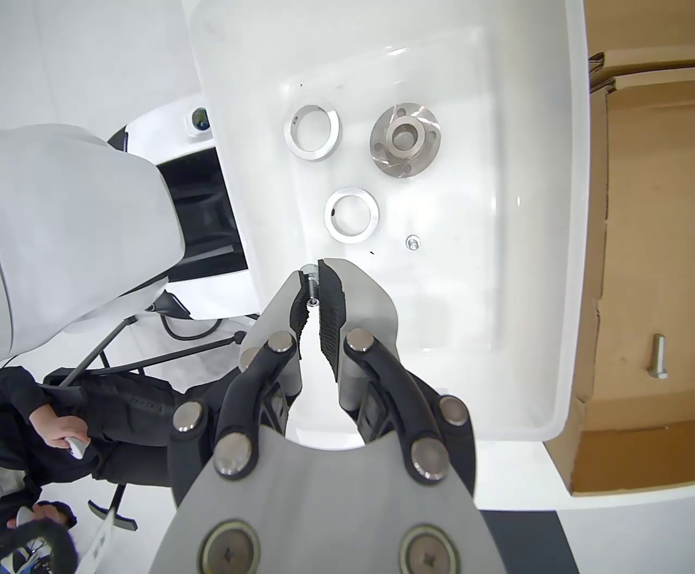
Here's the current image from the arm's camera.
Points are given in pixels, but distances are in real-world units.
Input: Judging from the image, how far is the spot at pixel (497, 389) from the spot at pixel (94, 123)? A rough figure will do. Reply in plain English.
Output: The actual distance between the spot at pixel (497, 389) and the spot at pixel (94, 123) is close to 1649 millimetres.
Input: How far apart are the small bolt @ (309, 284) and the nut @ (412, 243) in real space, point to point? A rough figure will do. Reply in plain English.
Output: Measured in 3D, the distance from the small bolt @ (309, 284) to the nut @ (412, 243) is 148 millimetres.
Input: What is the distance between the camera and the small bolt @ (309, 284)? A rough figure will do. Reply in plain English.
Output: The small bolt @ (309, 284) appears at a camera distance of 123 millimetres.
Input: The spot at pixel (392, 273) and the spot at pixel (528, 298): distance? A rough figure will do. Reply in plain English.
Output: A string stretched from the spot at pixel (392, 273) to the spot at pixel (528, 298) would measure 126 millimetres.
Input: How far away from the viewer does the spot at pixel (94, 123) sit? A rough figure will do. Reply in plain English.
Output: Looking through the camera, the spot at pixel (94, 123) is about 1073 millimetres away.
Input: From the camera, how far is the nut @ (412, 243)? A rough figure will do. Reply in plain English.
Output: The nut @ (412, 243) is at a depth of 239 millimetres.
